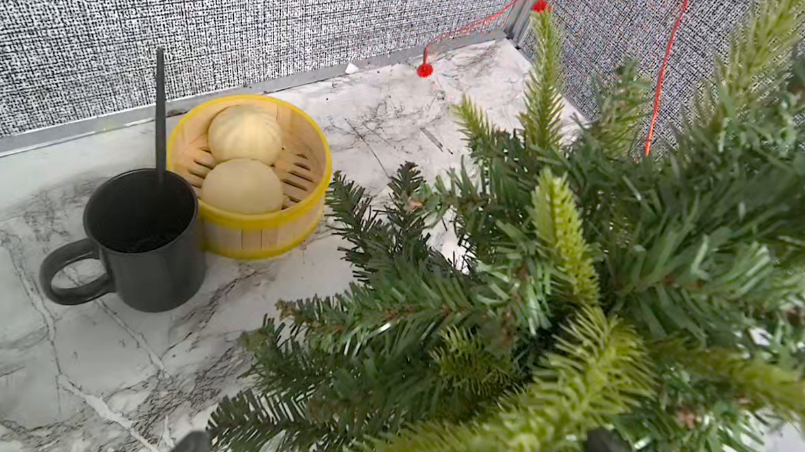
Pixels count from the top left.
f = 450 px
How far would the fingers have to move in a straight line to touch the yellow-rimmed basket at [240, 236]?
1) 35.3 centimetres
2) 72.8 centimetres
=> 1)
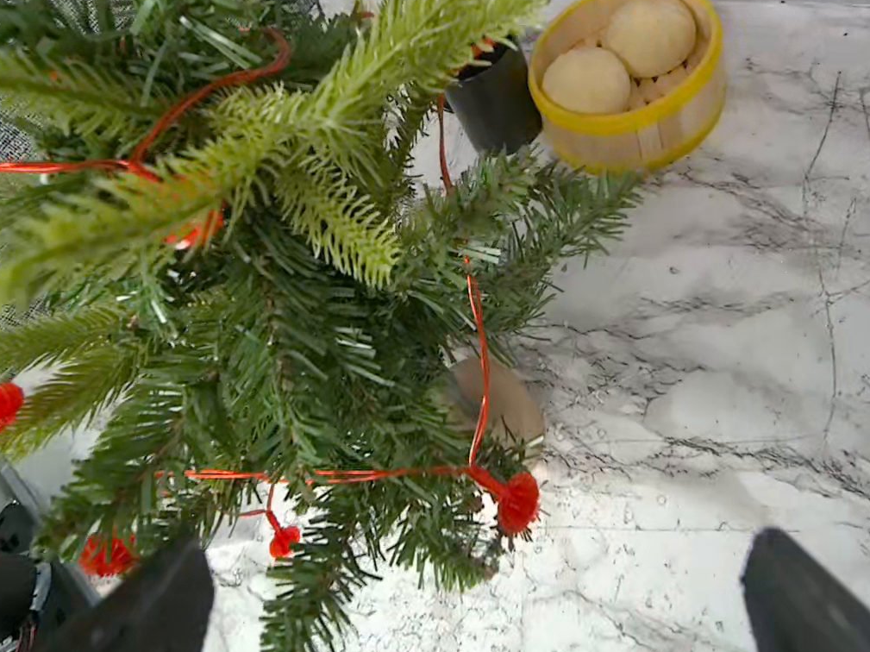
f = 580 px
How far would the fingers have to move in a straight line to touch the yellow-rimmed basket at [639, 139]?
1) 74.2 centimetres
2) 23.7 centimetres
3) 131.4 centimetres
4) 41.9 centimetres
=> 4)
